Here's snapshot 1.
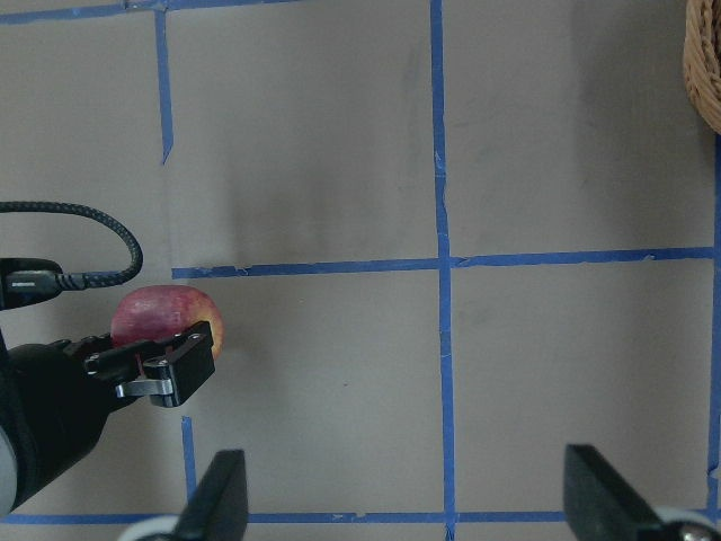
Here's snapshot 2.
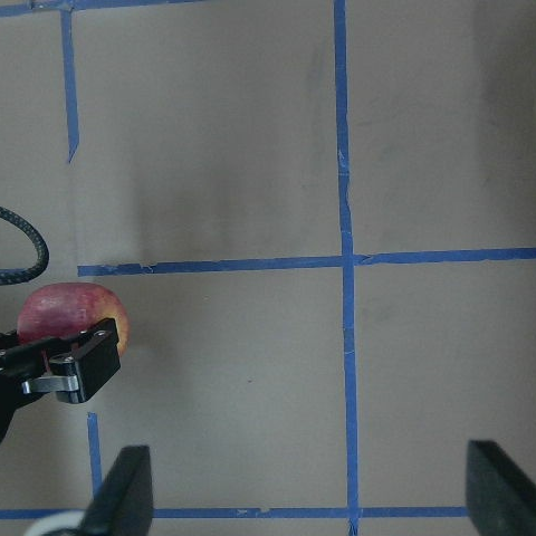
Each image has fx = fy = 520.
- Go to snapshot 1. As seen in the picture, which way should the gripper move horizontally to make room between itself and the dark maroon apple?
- right
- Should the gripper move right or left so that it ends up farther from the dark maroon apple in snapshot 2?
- right
